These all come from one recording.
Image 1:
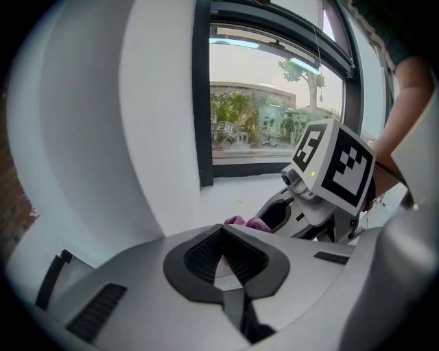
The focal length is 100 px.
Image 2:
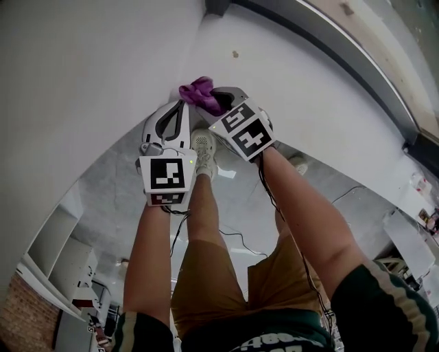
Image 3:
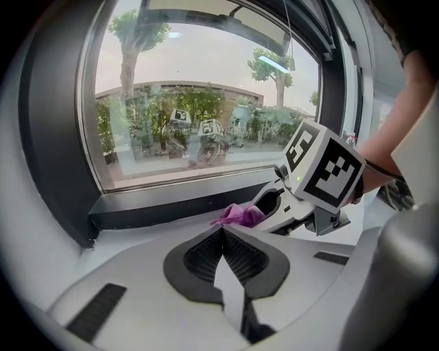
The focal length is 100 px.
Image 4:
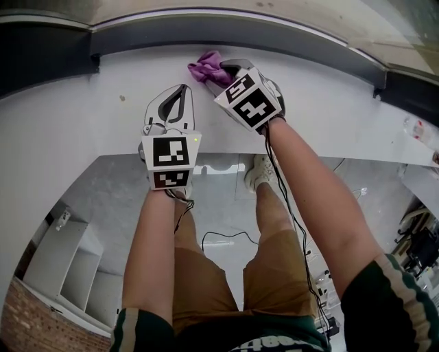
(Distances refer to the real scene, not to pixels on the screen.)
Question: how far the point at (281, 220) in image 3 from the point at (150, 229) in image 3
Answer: roughly 235 mm

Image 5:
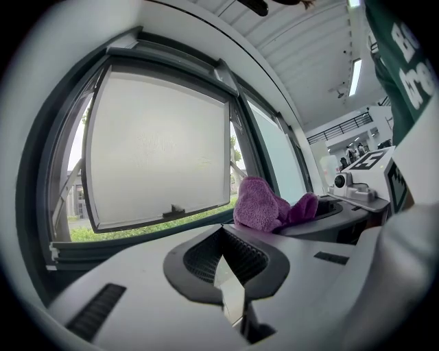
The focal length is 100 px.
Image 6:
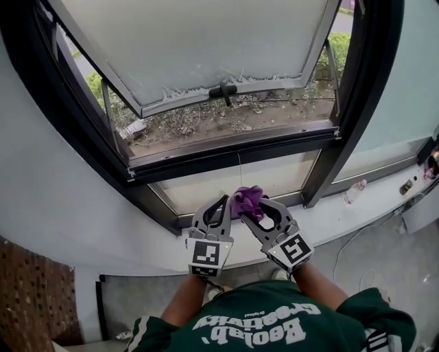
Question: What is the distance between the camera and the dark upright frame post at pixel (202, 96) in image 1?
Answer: roughly 211 mm

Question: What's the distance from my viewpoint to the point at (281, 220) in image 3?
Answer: roughly 104 mm

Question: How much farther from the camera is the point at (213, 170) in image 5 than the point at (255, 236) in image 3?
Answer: 549 mm

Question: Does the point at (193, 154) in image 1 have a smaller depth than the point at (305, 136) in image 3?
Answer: no

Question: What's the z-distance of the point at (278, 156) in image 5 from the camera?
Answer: roughly 1049 mm

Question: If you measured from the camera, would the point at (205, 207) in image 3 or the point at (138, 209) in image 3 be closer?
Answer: the point at (138, 209) in image 3

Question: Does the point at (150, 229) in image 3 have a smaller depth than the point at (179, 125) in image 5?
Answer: yes

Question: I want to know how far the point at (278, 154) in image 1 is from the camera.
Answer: roughly 461 mm

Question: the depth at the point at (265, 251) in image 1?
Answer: roughly 53 mm

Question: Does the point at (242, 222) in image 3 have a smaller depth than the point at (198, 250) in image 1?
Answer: no

